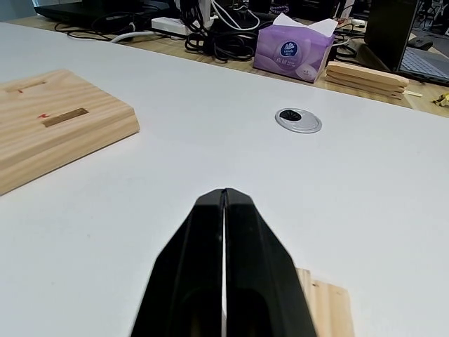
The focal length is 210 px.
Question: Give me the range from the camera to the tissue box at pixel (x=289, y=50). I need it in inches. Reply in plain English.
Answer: Relative to the camera, the tissue box at pixel (x=289, y=50) sits at a depth of 14.6 inches.

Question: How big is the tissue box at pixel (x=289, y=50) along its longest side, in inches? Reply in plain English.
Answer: Tip to tip, the tissue box at pixel (x=289, y=50) measures about 4.8 inches.

